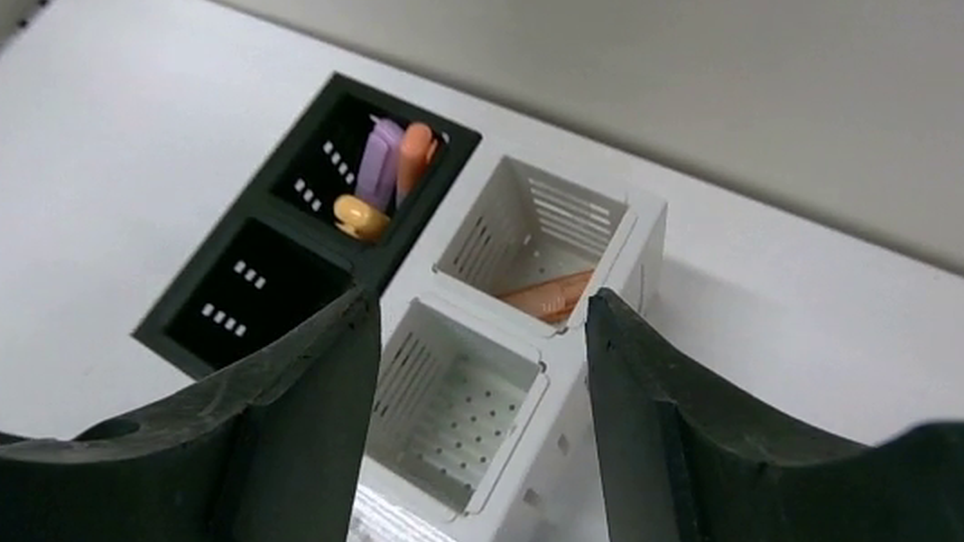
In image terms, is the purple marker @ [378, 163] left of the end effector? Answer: Yes.
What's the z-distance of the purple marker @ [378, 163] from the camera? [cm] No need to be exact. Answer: 41 cm.
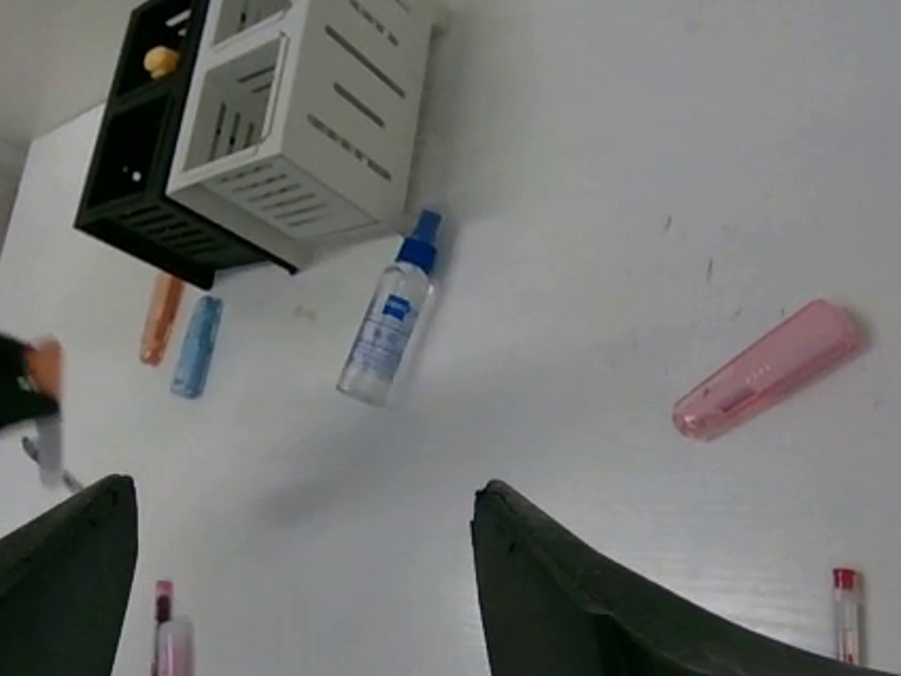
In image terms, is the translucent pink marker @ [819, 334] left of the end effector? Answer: No.
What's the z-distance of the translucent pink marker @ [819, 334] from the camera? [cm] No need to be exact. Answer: 36 cm.
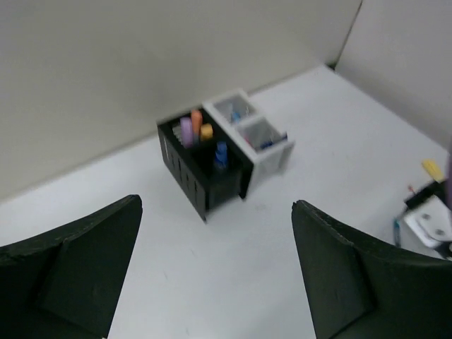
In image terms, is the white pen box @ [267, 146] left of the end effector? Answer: No.
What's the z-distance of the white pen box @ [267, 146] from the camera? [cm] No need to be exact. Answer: 58 cm.
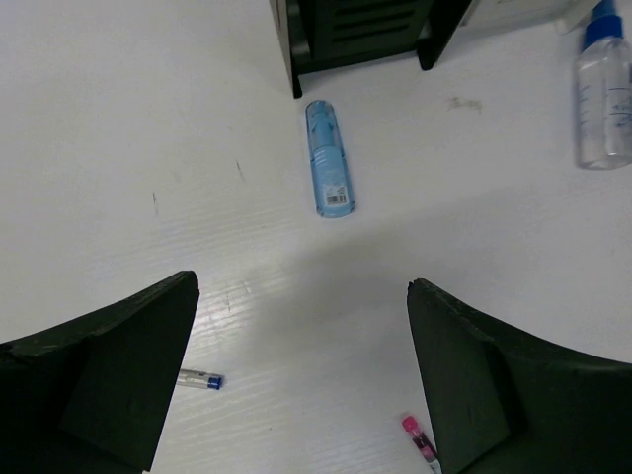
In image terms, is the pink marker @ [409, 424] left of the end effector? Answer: No.
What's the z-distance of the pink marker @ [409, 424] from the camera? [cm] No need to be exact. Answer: 26 cm.
